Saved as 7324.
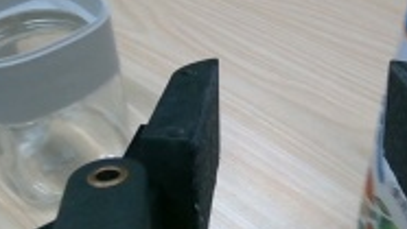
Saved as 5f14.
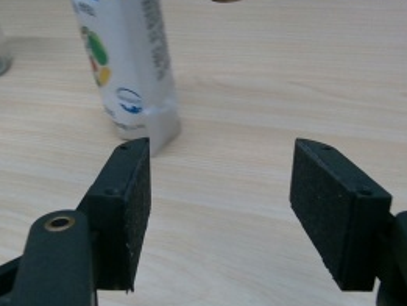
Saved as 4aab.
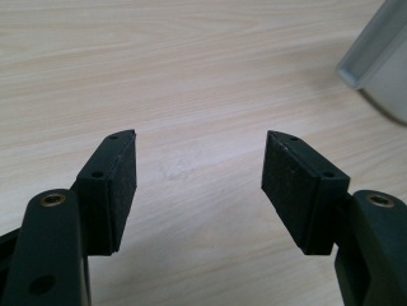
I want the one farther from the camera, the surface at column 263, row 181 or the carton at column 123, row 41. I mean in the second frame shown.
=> The surface at column 263, row 181.
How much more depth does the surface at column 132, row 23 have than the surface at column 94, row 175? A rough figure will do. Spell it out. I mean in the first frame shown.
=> Thirty-four centimetres.
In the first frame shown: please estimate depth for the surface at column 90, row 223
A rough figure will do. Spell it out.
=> Six centimetres.
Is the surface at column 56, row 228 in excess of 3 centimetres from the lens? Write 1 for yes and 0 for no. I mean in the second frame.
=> 1
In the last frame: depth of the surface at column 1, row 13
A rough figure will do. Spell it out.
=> Twenty centimetres.
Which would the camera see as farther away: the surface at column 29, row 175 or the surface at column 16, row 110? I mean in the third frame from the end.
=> The surface at column 29, row 175.
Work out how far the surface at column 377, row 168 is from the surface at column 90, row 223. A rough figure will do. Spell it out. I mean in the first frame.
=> Fourteen centimetres.
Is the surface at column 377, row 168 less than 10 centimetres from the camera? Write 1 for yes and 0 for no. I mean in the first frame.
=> 0
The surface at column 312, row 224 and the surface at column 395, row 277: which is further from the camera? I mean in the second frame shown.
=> The surface at column 312, row 224.
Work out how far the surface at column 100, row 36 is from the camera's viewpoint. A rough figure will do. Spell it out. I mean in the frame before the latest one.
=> Eighteen centimetres.
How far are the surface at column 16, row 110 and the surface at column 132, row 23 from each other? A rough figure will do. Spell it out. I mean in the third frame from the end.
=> Twenty centimetres.
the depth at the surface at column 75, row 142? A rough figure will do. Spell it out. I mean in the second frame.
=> Twenty-four centimetres.
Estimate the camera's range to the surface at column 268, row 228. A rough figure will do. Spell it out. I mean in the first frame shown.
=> Twenty-six centimetres.
